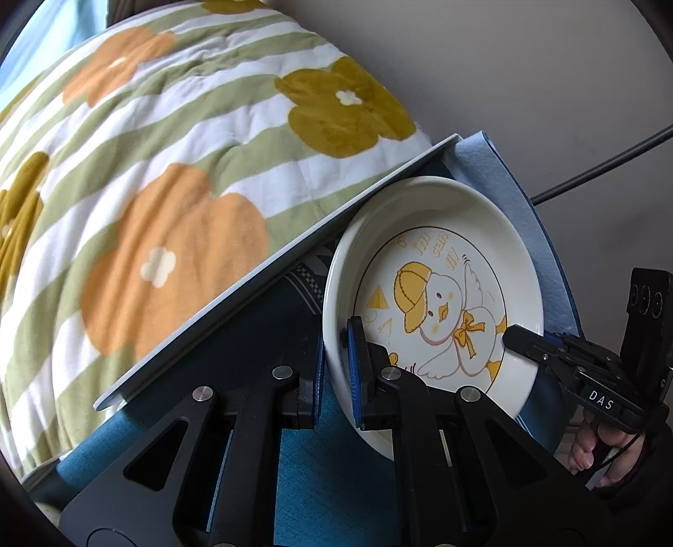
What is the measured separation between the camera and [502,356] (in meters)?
0.156

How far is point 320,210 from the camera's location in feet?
1.158

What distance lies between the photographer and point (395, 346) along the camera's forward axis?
13.4cm

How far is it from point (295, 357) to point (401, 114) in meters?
0.479

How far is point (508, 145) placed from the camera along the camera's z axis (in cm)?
45.0

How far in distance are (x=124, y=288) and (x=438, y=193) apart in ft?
1.115

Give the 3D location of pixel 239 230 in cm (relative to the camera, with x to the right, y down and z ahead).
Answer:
(-12.0, -3.3, 30.2)

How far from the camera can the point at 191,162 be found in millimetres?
305

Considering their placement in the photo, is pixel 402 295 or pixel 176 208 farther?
pixel 176 208

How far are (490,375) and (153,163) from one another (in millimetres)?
455

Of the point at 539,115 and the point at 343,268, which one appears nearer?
the point at 343,268

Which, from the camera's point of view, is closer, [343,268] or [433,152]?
[343,268]

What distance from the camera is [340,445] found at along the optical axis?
11.4 cm

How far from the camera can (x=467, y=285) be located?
0.533 feet

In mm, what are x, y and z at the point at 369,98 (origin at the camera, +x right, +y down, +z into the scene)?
(63, -306, 431)

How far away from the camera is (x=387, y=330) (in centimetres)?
13.5

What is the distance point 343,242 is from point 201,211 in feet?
0.846

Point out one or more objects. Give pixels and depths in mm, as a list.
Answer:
- tabletop (269,269): 99 mm
- yellow cap (412,286): 147 mm
- teal blue woven cloth (328,476): 106 mm
